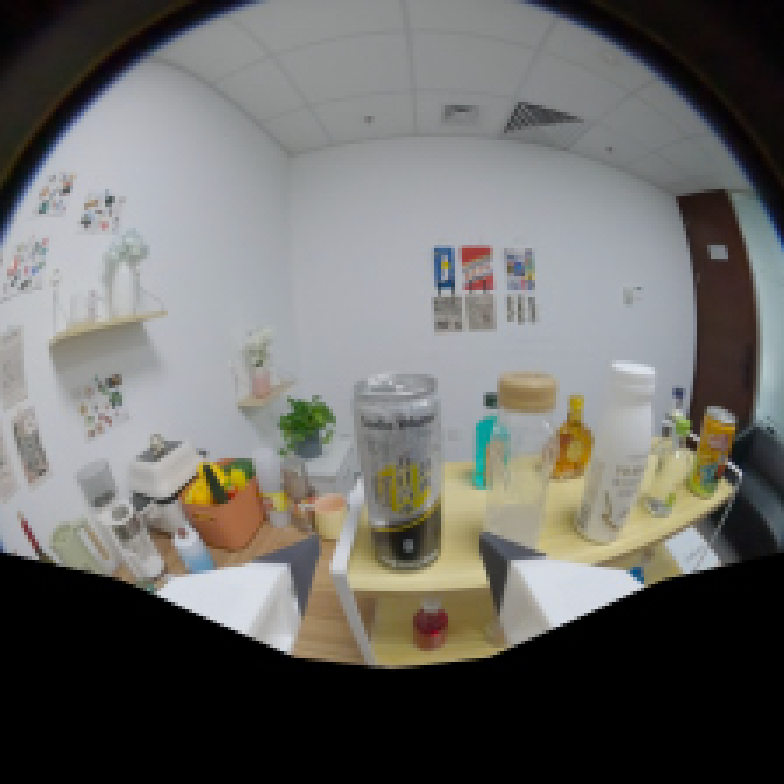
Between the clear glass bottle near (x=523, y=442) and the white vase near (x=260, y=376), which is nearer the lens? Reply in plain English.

Of the white vase near (x=260, y=376) and the clear glass bottle near (x=523, y=442), the lower depth value goes to the clear glass bottle.

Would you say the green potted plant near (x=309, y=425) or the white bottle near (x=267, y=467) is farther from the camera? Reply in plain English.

As for the green potted plant near (x=309, y=425) and the white bottle near (x=267, y=467), the farther away is the green potted plant.

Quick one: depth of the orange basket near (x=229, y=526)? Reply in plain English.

From the viewpoint of this photo, the orange basket near (x=229, y=526) is 58.6cm away.

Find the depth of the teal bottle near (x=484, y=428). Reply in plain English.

Seen from the camera, the teal bottle near (x=484, y=428) lies at a depth of 29.4cm.

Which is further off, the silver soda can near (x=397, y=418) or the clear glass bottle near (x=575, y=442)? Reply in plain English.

Out of the silver soda can near (x=397, y=418) and the clear glass bottle near (x=575, y=442), the one further from the camera is the clear glass bottle.

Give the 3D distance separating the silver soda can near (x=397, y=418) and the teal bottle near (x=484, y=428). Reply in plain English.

The 3D distance between the silver soda can near (x=397, y=418) and the teal bottle near (x=484, y=428) comes to 15.7cm.

